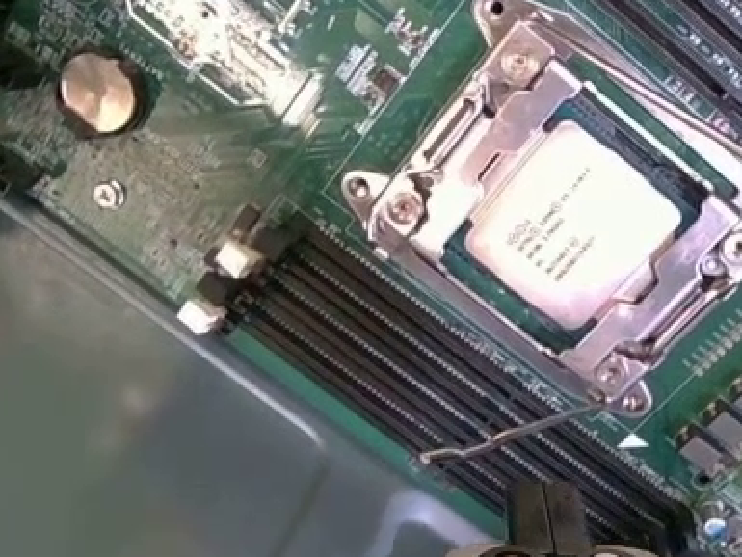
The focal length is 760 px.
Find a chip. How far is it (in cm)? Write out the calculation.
Location: (577, 222)
Opposite edges: (513, 290), (630, 165)
Size in the image = √((630 − 513)² + (290 − 165)²) = 171 px
True size ≈ 4.3 cm
Depth = focal length × true size / size in the image = 760 × 4.3 / 171 = 19.1 cm
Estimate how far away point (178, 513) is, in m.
0.168
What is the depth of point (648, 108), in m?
0.180
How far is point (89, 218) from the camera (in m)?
0.210
